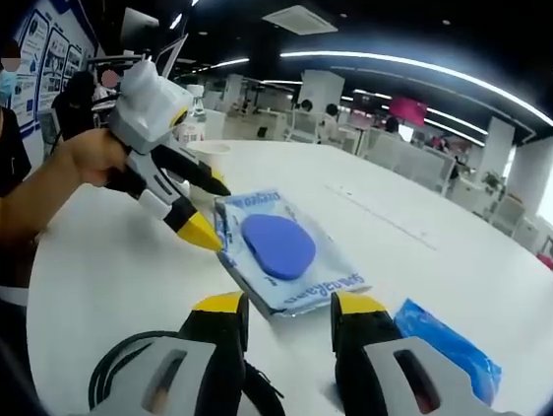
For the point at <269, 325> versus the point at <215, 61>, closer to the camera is the point at <269, 325>.
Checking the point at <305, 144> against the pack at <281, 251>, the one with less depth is the pack at <281, 251>.
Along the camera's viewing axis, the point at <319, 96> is 409.2 centimetres out.
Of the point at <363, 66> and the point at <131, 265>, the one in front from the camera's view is the point at <131, 265>.
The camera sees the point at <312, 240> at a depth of 24.6 centimetres.
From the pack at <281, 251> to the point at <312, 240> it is 4.5 centimetres.
